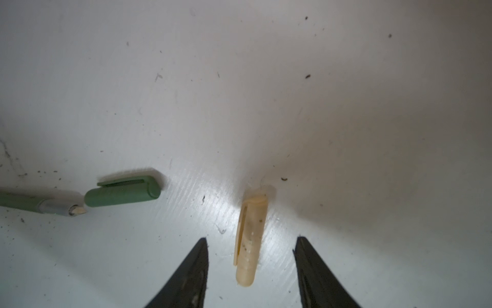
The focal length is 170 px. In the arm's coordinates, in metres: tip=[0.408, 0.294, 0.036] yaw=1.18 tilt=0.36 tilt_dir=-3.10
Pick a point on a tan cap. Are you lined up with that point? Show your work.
Tan cap: pixel (250, 234)
Going straight down, the gripper lands at: (253, 232)
Offset right in the picture ~ -0.001 m
Offset up in the picture ~ -0.002 m
Picture right, in the arm's axes = (cos(yaw), sin(yaw)) = (cos(1.18), sin(1.18)) = (0.381, 0.925)
Picture up, in the arm's axes = (-sin(yaw), cos(yaw)) = (-0.925, 0.381)
Move = offset right * picture right + offset up * picture up = -0.001 * (0.381, 0.925) + (-0.002) * (-0.925, 0.381) = (0.001, -0.002) m
Target = tip + move = (0.408, 0.294) + (0.001, -0.002) = (0.409, 0.292) m
Length of the move = sqrt(0.001**2 + (-0.002)**2) = 0.002 m
Lined up (within 0.02 m)? 0.002 < 0.02, so yes
